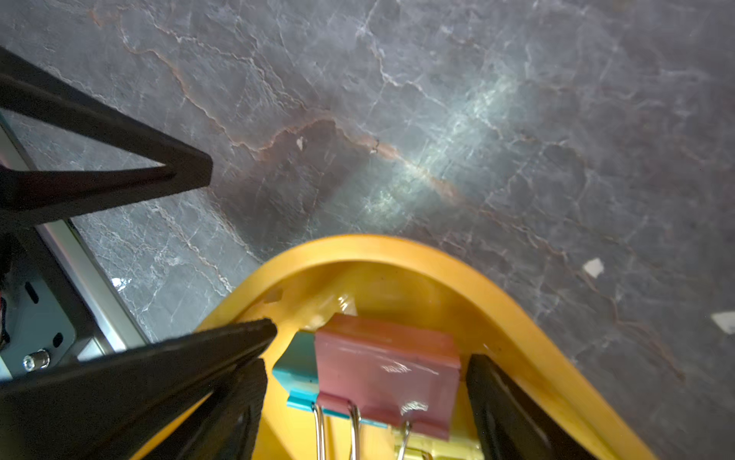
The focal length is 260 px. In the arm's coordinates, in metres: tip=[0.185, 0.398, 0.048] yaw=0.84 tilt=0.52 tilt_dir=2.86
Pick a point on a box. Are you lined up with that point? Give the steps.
Box: pixel (370, 244)
Spot straight below the gripper: (364, 373)
Gap right in the picture ≈ 0.009 m
Gap up in the picture ≈ 0.047 m
Picture right, in the arm's axes = (cos(yaw), sin(yaw)) = (cos(0.84), sin(0.84)) = (0.667, 0.745)
Picture up, in the arm's axes = (-sin(yaw), cos(yaw)) = (-0.745, 0.667)
Move = gap right × picture right + gap up × picture up = 0.009 × (0.667, 0.745) + 0.047 × (-0.745, 0.667) = (-0.029, 0.038) m
Target = tip + move = (0.185, 0.398) + (-0.029, 0.038) = (0.156, 0.436) m
Distance to move = √((-0.029)² + 0.038²) = 0.048 m
Lined up (within 0.02 m)? 0.048 ≥ 0.02, so no
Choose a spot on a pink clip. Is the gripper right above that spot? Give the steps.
Pink clip: pixel (387, 370)
Spot straight below the gripper: (364, 373)
Gap right in the picture ≈ 0.009 m
Gap up in the picture ≈ 0.003 m
Picture right, in the arm's axes = (cos(yaw), sin(yaw)) = (cos(0.84), sin(0.84)) = (0.667, 0.745)
Picture up, in the arm's axes = (-sin(yaw), cos(yaw)) = (-0.745, 0.667)
Move = gap right × picture right + gap up × picture up = 0.009 × (0.667, 0.745) + 0.003 × (-0.745, 0.667) = (0.004, 0.009) m
Target = tip + move = (0.185, 0.398) + (0.004, 0.009) = (0.189, 0.407) m
Distance to move = √(0.004² + 0.009²) = 0.010 m
Lined up (within 0.02 m)? 0.010 < 0.02, so yes
